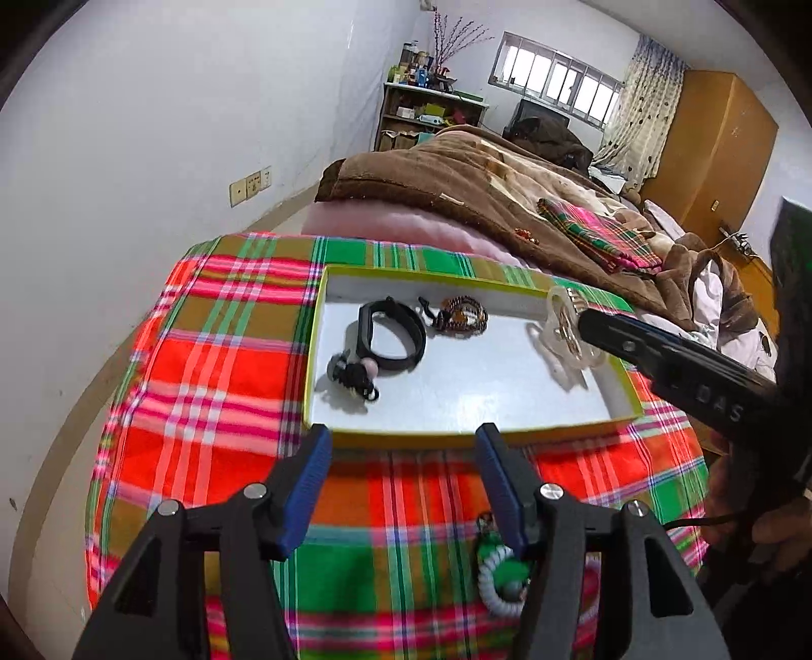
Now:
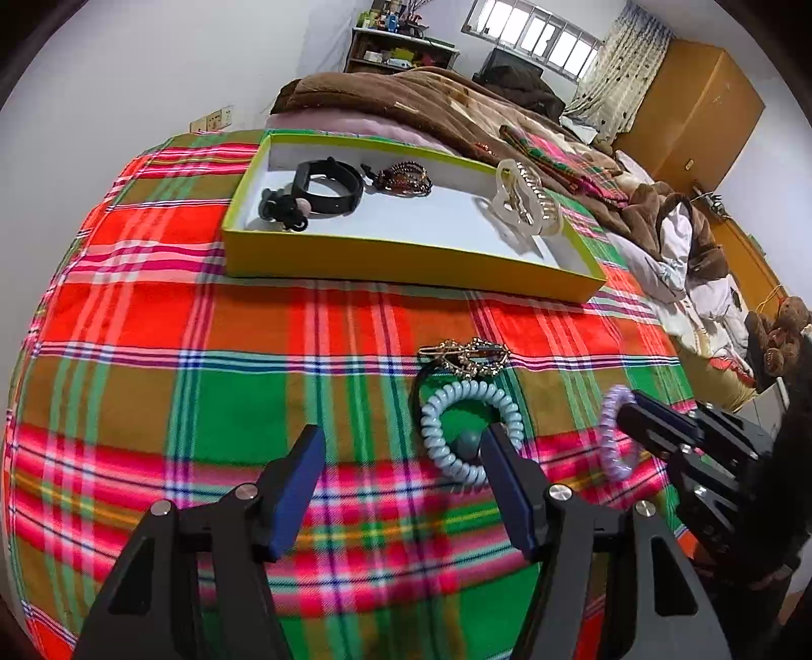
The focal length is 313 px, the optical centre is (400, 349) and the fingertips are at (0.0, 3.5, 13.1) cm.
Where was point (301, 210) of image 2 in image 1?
[370, 374]
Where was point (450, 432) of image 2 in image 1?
[500, 580]
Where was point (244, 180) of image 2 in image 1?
[309, 328]
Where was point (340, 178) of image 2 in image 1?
[401, 321]
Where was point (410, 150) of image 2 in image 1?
[465, 280]
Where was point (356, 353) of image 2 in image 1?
[427, 523]
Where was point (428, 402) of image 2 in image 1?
[484, 563]
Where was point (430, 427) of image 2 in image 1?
[485, 583]
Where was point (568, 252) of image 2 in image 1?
[612, 382]
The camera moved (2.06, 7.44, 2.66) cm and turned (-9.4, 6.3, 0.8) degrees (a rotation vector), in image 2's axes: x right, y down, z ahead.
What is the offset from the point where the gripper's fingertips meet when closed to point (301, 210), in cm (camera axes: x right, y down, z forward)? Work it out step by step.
Match in image 1: (370, 374)
Lens distortion: too large to triangulate
Estimated depth ≈ 18.4 cm
Right of the camera ≈ -6.5 cm
Down from the camera ≈ -9.1 cm
From the fingertips = (right, down, depth) − fingertips = (-6.5, -9.1, 18.4) − (0.0, 3.5, 13.1) = (-6.5, -12.6, 5.3) cm
Between the fingers? no
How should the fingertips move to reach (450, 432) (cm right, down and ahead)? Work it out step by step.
Match in image 1: (500, 580)
Lens distortion: too large to triangulate
Estimated depth ≈ 14.6 cm
Right of the camera = (x − centre x) × depth / focal length = (450 − 400) × 14.6 / 313 = 2.3 cm
Down from the camera = (y − centre y) × depth / focal length = (432 − 349) × 14.6 / 313 = 3.9 cm
From the fingertips = (right, down, depth) − fingertips = (2.3, 3.9, 14.6) − (0.0, 3.5, 13.1) = (2.3, 0.4, 1.5) cm
Between the fingers? maybe
